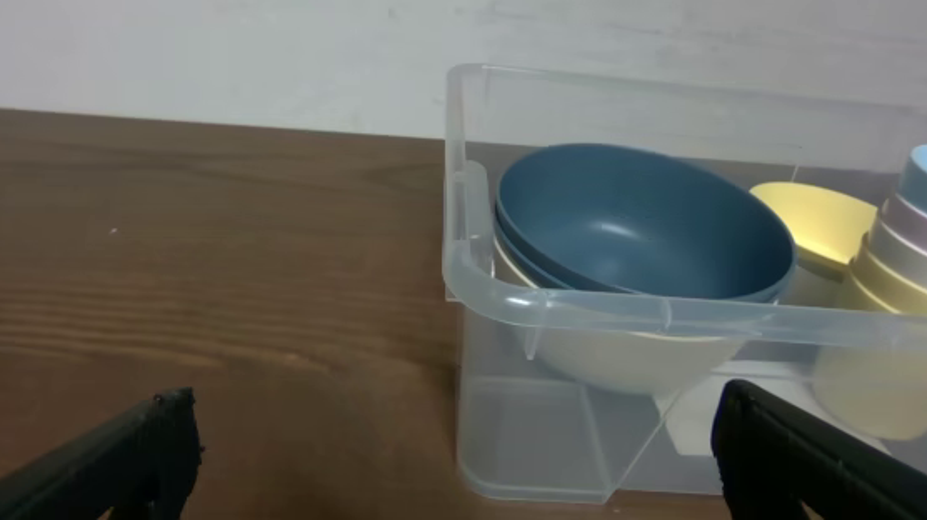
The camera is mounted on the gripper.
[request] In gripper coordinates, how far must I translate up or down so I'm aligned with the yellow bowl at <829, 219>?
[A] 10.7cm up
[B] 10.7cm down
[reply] [B]
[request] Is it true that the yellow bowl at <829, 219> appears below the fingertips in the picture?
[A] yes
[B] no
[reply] [B]
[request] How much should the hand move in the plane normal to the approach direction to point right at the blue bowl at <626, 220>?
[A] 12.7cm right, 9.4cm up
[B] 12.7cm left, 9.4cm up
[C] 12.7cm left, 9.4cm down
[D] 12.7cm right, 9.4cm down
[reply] [D]
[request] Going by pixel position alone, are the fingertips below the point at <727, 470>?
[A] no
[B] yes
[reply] [A]
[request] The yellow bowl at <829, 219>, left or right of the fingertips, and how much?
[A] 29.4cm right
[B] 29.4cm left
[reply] [A]
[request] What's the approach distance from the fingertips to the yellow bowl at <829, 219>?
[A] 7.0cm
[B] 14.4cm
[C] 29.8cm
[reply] [C]
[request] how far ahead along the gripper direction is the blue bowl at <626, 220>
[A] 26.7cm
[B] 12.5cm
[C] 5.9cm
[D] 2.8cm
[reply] [A]
